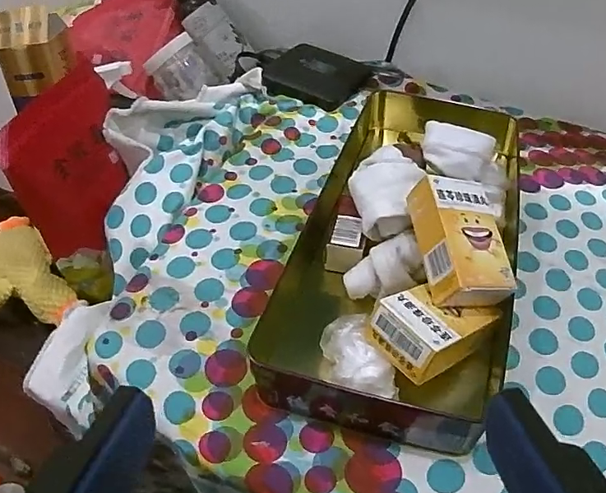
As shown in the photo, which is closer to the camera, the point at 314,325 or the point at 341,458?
the point at 341,458

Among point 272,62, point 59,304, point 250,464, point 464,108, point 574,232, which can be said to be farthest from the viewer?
point 272,62

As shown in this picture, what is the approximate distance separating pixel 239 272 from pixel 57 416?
1.055ft

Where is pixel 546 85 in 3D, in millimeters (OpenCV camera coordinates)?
(296, -198, 543)

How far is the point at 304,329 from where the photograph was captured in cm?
36.6

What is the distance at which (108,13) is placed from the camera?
630mm

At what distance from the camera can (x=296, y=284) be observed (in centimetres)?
37.7

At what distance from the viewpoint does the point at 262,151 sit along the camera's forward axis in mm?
524

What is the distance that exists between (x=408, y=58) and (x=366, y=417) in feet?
1.56

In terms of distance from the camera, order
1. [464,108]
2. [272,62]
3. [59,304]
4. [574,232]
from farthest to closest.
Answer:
[272,62], [59,304], [464,108], [574,232]

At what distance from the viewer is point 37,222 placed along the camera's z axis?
1.526 feet

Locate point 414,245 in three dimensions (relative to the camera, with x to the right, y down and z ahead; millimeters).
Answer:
(80, -1, 356)

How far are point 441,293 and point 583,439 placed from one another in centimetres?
15.0

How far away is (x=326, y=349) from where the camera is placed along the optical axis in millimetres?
331

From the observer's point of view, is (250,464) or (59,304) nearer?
(250,464)

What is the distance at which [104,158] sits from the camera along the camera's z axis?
521mm

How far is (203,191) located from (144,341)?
0.17 meters

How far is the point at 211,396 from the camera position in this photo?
0.34 m

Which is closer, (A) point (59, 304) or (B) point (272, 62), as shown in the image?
(A) point (59, 304)

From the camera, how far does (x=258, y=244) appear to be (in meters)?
0.43

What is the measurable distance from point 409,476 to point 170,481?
12.29 inches

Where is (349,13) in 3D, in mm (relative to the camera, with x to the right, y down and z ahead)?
(58, -296, 591)

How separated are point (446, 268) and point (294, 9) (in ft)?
1.51
